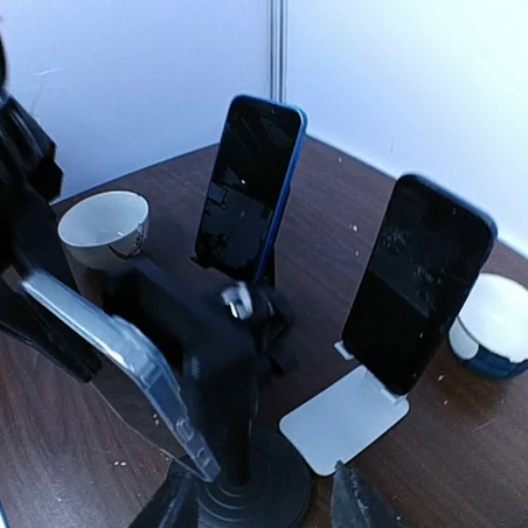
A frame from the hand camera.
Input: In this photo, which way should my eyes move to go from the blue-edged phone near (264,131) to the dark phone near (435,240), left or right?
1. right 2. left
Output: 1
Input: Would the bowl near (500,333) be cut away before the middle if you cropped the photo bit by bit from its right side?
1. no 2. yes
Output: 2
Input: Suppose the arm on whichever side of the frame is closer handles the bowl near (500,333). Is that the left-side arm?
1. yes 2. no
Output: 2
